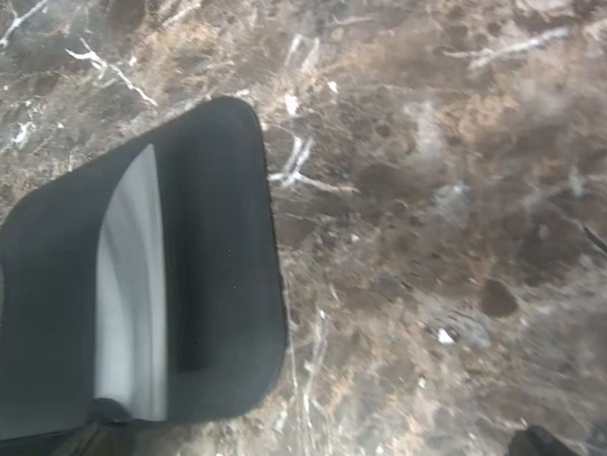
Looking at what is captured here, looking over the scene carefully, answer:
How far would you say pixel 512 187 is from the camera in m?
0.193

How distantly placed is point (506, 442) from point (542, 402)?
0.022m

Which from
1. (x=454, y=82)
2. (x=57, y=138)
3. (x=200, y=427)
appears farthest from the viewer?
(x=57, y=138)

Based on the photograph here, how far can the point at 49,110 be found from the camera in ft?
1.332

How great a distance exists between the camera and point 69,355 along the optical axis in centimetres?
30.3

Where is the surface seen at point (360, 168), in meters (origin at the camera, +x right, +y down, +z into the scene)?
(0.033, -0.032, 0.230)

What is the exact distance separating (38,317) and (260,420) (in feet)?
0.722

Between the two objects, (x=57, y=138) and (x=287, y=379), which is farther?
(x=57, y=138)

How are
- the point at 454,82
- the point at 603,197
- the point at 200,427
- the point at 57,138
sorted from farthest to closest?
the point at 57,138 > the point at 200,427 > the point at 454,82 > the point at 603,197

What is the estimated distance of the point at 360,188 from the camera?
0.227 m

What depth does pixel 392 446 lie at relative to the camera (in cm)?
19.4

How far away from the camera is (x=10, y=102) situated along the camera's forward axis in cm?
44.6

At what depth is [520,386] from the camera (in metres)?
0.177

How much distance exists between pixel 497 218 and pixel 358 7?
0.152 m

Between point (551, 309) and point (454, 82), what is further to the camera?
point (454, 82)

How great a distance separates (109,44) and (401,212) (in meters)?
0.331

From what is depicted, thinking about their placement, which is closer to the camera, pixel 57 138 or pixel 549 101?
pixel 549 101

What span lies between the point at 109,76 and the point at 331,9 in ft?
0.744

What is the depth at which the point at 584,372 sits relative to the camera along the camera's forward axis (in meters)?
0.168

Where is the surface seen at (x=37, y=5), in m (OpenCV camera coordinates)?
(-0.314, -0.246, 0.468)

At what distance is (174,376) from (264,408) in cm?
6.6

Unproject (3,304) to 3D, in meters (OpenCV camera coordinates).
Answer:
(-0.265, 0.062, 0.359)

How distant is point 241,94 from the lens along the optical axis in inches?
11.21
